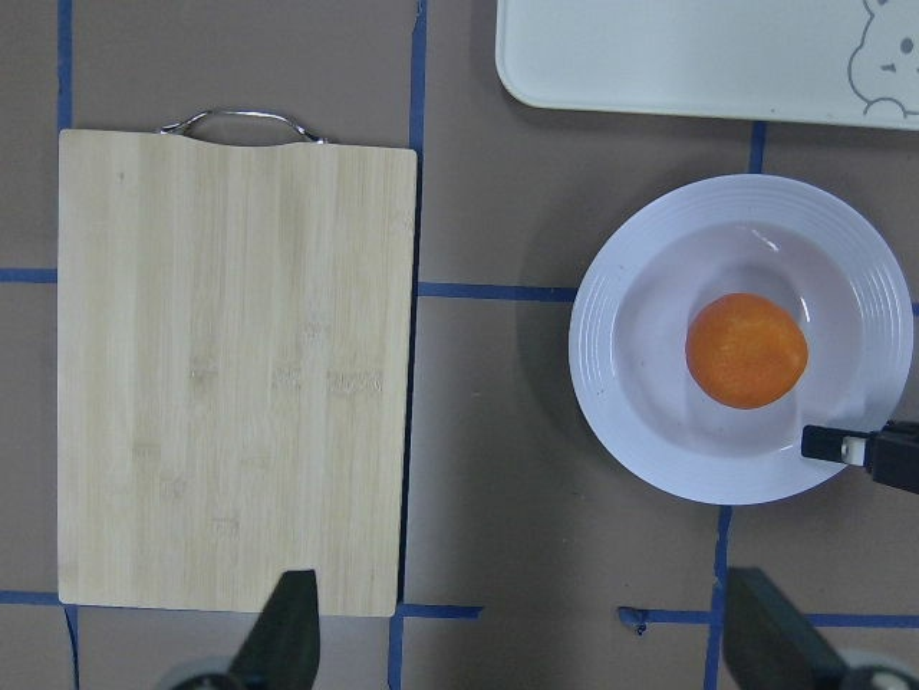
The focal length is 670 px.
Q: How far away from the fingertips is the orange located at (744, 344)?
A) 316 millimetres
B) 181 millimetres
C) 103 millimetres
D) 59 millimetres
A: A
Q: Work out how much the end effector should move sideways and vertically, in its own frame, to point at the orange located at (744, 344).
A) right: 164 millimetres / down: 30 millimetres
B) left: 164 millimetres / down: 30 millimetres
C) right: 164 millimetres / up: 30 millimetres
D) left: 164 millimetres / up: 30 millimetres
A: C
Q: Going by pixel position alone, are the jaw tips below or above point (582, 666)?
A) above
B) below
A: A
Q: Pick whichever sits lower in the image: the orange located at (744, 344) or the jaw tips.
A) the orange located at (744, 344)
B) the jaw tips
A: B
